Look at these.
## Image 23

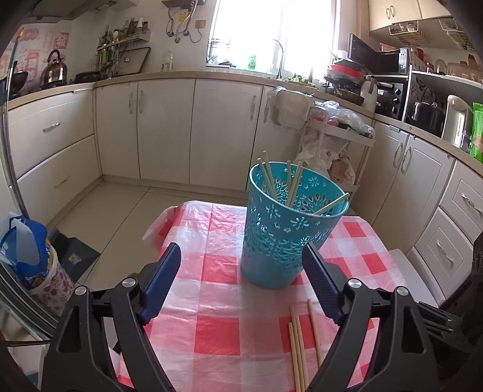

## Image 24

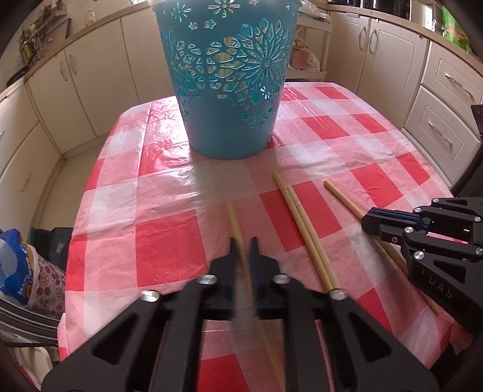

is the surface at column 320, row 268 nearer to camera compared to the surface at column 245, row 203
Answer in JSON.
{"estimate": true}

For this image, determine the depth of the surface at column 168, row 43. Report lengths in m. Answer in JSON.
{"estimate_m": 0.098}

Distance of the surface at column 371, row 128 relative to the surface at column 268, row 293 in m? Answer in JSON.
{"estimate_m": 0.306}

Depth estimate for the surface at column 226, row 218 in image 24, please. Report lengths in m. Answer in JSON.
{"estimate_m": 0.146}

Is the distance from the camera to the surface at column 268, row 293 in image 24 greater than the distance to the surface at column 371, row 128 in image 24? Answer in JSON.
{"estimate": false}

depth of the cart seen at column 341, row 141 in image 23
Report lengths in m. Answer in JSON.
{"estimate_m": 0.767}

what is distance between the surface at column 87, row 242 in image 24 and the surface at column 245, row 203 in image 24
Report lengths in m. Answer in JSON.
{"estimate_m": 0.152}

